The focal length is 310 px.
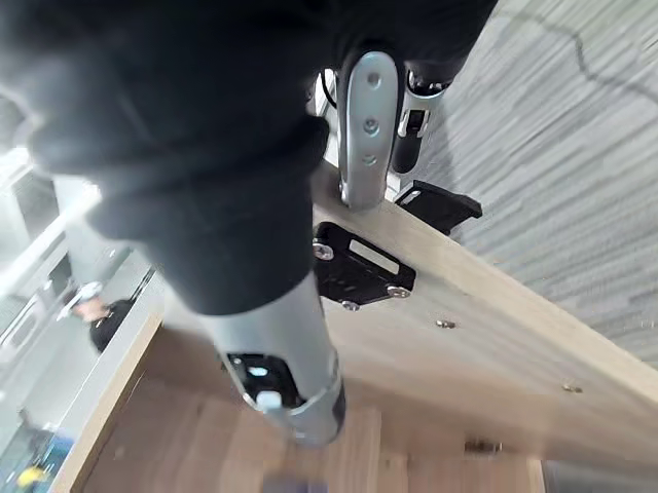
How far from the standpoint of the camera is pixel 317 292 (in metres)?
0.077

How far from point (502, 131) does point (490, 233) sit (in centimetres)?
53.9

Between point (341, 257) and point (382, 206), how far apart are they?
0.093 ft

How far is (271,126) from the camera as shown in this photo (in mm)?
53

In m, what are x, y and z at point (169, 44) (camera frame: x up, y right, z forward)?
(0.029, -0.020, 0.042)

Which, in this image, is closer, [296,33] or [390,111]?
[296,33]

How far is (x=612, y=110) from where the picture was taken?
91.7 cm

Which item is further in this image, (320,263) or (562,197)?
(562,197)

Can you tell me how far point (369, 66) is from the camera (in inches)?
2.99

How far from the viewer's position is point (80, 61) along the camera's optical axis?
4.0cm

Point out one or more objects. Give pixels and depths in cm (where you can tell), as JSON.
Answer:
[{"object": "cabinet door", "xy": [483, 329]}, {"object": "black latch plate", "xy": [362, 270], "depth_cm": 13.4}]

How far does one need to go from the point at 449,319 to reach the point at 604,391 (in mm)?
146

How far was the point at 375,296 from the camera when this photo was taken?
5.77 inches

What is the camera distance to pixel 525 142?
1192mm

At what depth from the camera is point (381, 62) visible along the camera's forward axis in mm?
76

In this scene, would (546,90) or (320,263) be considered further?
(546,90)

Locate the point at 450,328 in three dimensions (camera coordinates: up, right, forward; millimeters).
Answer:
(-32, 60, 144)

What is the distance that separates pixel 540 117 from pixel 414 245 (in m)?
1.418
